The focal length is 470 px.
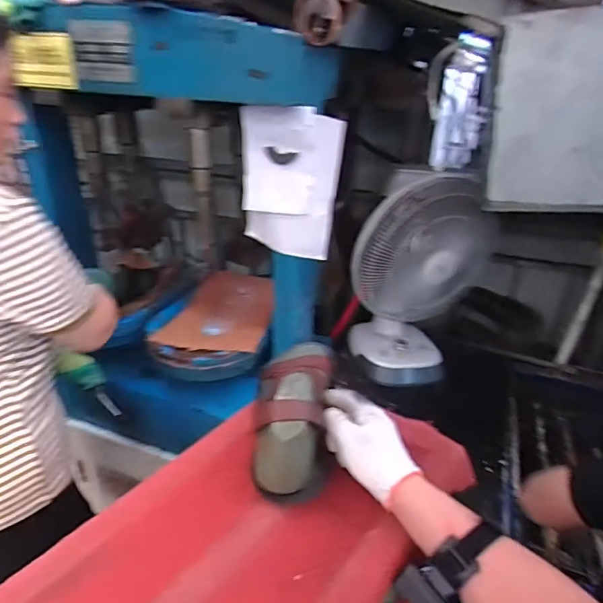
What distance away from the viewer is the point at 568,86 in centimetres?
79.3

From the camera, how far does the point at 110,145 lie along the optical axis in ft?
4.153

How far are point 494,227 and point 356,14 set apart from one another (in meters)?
0.614

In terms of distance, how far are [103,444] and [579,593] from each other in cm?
135.0

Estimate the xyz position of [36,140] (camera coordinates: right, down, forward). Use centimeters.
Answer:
(-68.2, -41.3, 122.1)

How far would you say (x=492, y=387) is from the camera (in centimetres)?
137.9

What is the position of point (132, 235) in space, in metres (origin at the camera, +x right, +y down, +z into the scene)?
(-0.482, -0.190, 1.357)

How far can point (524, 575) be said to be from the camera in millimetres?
417

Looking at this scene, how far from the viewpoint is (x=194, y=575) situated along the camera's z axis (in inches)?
17.51

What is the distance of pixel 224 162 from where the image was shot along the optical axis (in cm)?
117.0

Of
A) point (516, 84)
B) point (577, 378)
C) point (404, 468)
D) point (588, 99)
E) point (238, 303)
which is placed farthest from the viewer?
point (577, 378)

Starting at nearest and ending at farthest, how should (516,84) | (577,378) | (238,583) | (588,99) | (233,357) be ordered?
(238,583)
(588,99)
(516,84)
(233,357)
(577,378)

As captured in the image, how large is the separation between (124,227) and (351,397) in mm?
994

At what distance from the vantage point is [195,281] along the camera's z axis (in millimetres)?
1462

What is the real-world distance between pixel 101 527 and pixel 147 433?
0.862 meters

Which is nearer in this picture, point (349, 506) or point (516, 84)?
point (349, 506)

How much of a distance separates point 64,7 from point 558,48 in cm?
90.7

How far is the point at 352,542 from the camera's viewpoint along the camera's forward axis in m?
0.484

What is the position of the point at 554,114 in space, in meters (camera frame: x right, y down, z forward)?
(0.438, -0.325, 0.821)

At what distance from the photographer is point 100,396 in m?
1.235

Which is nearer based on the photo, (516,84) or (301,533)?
(301,533)

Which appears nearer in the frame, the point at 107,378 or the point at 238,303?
the point at 107,378

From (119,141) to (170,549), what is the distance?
110.2 centimetres
